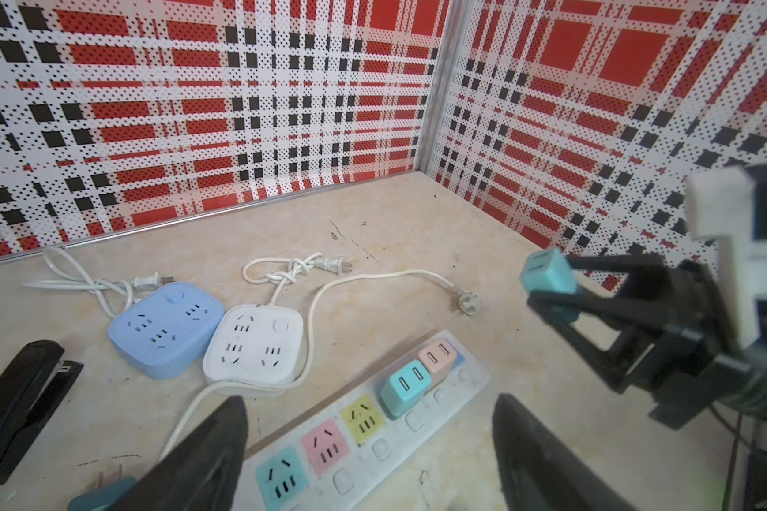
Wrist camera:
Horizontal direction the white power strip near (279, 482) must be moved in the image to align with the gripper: right.
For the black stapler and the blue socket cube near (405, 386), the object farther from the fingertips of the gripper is the black stapler.
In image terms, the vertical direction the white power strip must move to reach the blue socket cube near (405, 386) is up.
